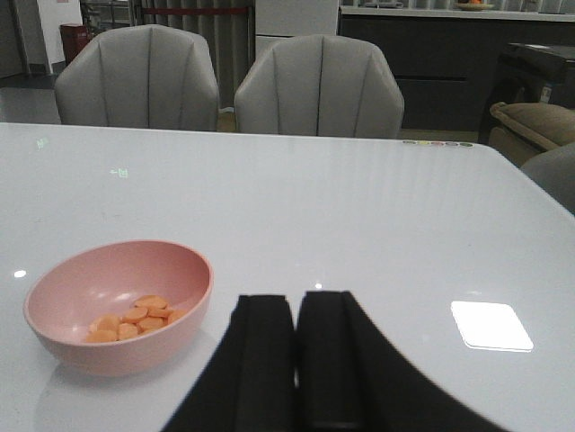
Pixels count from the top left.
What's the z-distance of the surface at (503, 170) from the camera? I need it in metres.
0.75 metres
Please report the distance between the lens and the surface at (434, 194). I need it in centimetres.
66 centimetres
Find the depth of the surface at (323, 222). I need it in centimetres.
57 centimetres
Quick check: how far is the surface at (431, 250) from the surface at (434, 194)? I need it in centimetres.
17 centimetres
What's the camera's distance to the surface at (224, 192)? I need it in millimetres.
643 millimetres
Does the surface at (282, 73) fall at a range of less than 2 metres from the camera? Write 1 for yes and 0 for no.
1
